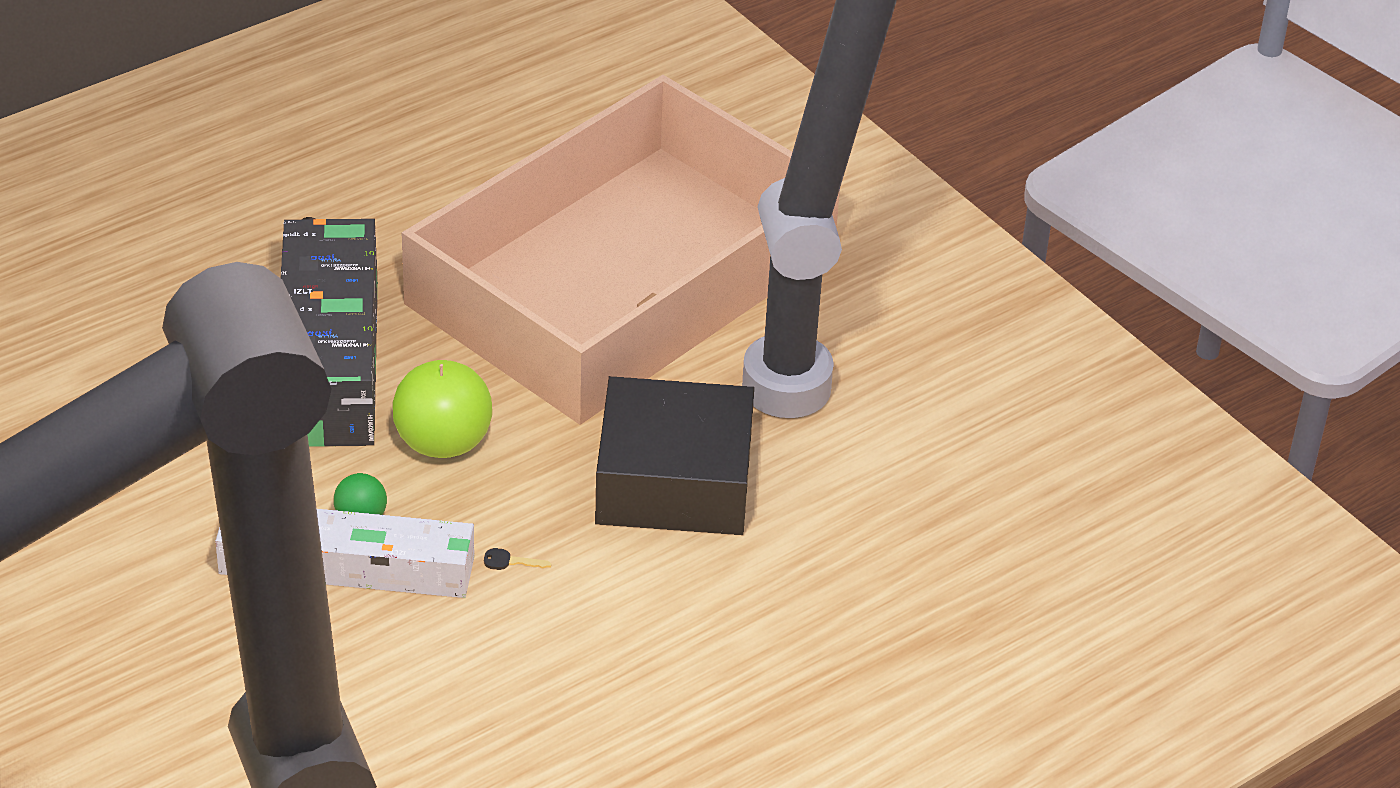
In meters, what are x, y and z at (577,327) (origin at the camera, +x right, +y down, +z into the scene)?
(-0.098, -0.053, 2.418)

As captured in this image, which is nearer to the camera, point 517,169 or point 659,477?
point 659,477

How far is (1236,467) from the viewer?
233.3 centimetres

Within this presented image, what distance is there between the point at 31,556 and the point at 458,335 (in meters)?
0.390

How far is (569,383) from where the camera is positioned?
2321mm

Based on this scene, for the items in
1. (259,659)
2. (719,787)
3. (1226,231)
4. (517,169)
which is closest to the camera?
(259,659)

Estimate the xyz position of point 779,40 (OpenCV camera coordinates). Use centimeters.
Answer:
(11.0, -48.9, 416.7)

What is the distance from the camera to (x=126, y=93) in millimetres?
2626

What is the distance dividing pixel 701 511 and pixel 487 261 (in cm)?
35.1

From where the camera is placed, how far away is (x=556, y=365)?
232.1cm

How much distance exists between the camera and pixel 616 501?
2.241 metres

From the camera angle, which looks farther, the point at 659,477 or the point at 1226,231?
the point at 1226,231

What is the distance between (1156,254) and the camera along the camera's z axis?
3137 millimetres

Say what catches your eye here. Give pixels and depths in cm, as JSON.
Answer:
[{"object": "box", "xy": [674, 455], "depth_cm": 223.8}, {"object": "ball", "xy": [360, 495], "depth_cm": 222.2}]

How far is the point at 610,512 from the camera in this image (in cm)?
224.9

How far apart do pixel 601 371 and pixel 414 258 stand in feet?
0.616

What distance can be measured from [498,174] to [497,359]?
0.540ft

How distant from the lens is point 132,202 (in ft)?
8.257
